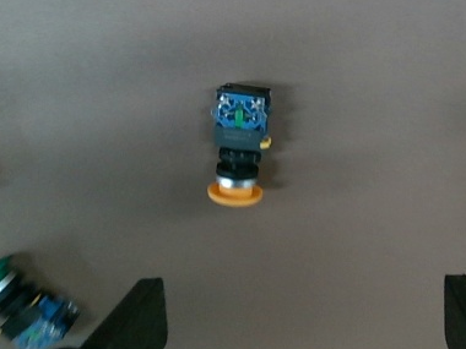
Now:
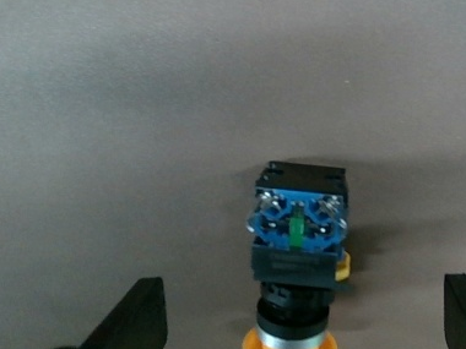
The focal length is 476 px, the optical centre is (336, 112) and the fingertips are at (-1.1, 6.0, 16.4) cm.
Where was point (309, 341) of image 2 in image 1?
[245, 181]
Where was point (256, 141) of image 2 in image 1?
[218, 70]
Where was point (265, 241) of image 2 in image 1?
[221, 124]
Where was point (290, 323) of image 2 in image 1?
[235, 172]
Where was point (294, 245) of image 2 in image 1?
[237, 126]
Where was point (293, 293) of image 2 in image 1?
[236, 154]
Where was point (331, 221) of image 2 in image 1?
[258, 112]
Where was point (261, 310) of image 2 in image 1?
[219, 166]
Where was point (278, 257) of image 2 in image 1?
[228, 132]
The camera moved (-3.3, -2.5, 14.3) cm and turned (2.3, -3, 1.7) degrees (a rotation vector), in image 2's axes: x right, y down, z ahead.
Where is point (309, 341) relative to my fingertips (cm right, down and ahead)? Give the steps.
In image 1: (245, 181)
Lens distortion: small
Without the rotation = (245, 181) rotated by (-2.3, 3, -1.7) degrees = (272, 202)
Parallax in y = 202 - 341 = -139 px
Pixels from centre = 202 - 112 = 90 px
Depth = (focal length * move down - pixels from centre * move ahead) / parallax = (476 * (-2.5) - 90 * 14.3) / (-139) = (-1190 - 1287) / (-139) = -2477 / (-139) = 17.8 cm
Right of the camera = (x - centre x) * depth / focal length = (309 - 336) * 17.8 / 476 = -1.0 cm
Down from the camera = (y - centre y) * depth / focal length = (341 - 112) * 17.8 / 476 = 8.6 cm
From the fingertips = (right, down, depth) - fingertips = (-1.0, 8.6, 17.8) - (-1.1, 6.0, 16.4) = (0.1, 2.6, 1.4) cm
Between the fingers? no
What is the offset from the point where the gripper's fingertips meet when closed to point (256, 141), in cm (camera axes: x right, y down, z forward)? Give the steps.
In image 1: (218, 70)
Lens distortion: small
Without the rotation = (218, 70) rotated by (-2.3, 3, -1.7) degrees = (244, 93)
Parallax in y = 93 - 141 = -48 px
Pixels from centre = 93 - 112 = -19 px
Depth = (focal length * move down - pixels from centre * move ahead) / parallax = (476 * (-2.5) - (-19) * 14.3) / (-48) = (-1190 - (-271.7)) / (-48) = -918.3 / (-48) = 19.1 cm
Right of the camera = (x - centre x) * depth / focal length = (256 - 336) * 19.1 / 476 = -3.2 cm
Down from the camera = (y - centre y) * depth / focal length = (141 - 112) * 19.1 / 476 = 1.2 cm
From the fingertips = (right, down, depth) - fingertips = (-3.2, 1.2, 19.1) - (-1.1, 6.0, 16.4) = (-2.1, -4.8, 2.7) cm
Between the fingers? no
